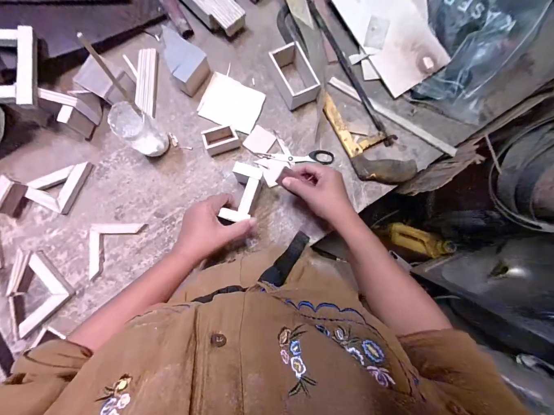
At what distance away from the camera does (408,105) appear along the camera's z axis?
52.4 cm

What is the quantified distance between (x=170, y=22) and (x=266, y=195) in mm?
407

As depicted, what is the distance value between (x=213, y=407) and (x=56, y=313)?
1.604 ft

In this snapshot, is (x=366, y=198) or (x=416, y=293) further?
(x=366, y=198)

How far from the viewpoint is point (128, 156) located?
49.4 cm

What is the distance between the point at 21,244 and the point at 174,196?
11.89 inches

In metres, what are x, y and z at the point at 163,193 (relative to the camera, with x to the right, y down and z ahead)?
(-0.223, -0.027, 0.489)

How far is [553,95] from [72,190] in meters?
0.993

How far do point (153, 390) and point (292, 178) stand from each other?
1.019 feet

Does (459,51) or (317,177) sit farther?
(459,51)

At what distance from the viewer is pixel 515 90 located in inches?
22.56

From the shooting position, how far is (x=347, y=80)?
0.521 m

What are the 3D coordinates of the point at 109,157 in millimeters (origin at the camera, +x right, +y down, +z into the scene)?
(-331, -99, 493)

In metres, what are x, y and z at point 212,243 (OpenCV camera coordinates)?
(-0.095, 0.053, 0.367)

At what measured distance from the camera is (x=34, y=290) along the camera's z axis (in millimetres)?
465

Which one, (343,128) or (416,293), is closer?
(416,293)

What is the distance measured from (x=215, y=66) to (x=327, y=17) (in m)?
0.260

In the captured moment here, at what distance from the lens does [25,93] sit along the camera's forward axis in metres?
0.410

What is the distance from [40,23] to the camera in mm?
462

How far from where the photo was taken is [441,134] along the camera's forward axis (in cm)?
51.8

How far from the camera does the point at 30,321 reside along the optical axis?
0.453 metres
